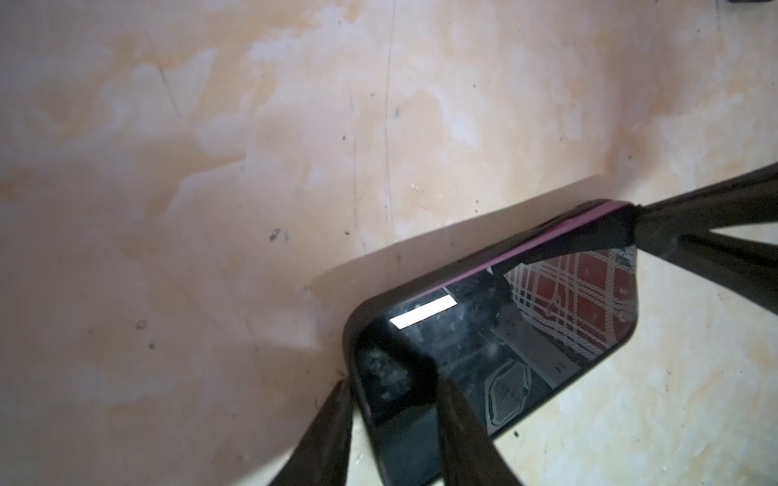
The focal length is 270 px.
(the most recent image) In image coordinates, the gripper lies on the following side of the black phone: left.
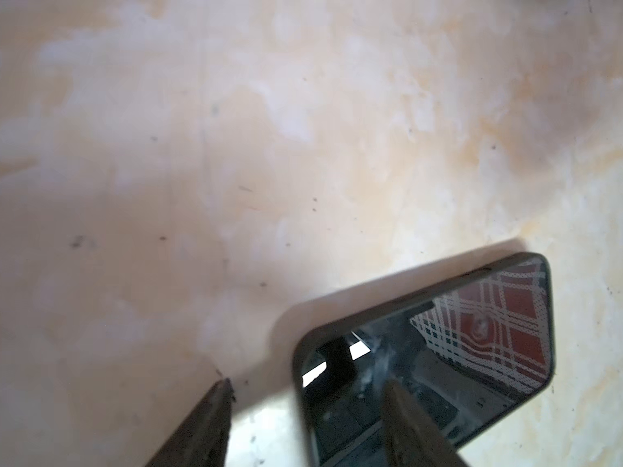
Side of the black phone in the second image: right.
